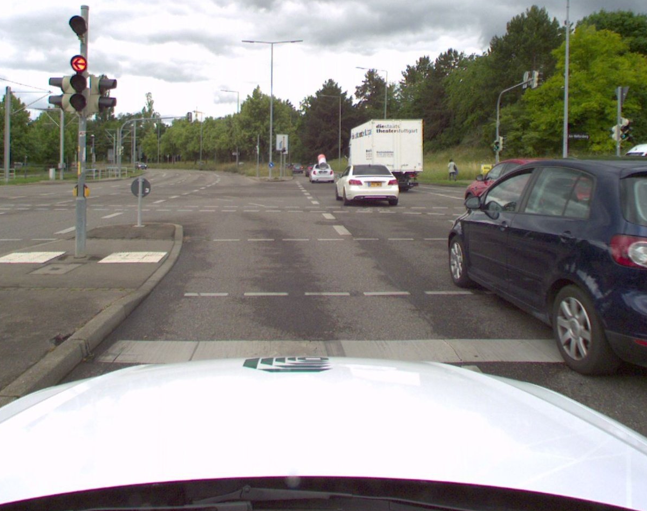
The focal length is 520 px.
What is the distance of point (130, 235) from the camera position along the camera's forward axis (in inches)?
402

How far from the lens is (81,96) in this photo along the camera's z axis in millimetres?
7335

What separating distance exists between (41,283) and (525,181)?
18.5 feet

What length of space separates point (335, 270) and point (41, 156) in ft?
258

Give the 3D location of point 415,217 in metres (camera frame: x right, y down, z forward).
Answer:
(2.45, -1.07, 14.47)

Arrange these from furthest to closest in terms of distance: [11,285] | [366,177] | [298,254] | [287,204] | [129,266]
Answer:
[287,204], [366,177], [298,254], [129,266], [11,285]

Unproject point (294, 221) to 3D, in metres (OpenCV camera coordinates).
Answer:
(-0.76, -0.86, 13.18)

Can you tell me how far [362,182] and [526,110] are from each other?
38660 mm

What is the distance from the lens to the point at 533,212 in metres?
4.72

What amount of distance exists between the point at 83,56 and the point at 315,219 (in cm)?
743

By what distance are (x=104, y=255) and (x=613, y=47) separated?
50.4 m

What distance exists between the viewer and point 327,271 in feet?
24.1

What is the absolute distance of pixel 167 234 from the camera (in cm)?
1038

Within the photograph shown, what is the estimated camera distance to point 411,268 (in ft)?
25.3

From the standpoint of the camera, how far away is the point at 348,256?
8.52 meters

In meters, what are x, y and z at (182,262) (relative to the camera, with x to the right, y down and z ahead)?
(-2.15, 0.09, 7.88)

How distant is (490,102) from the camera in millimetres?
54380

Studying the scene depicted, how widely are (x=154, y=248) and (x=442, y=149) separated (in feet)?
211

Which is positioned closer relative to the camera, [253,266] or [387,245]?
[253,266]

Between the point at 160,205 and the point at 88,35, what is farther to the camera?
the point at 160,205

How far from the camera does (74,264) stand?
7.54 meters

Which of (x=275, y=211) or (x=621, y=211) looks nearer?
(x=621, y=211)

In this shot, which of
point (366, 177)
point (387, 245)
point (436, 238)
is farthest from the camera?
point (366, 177)
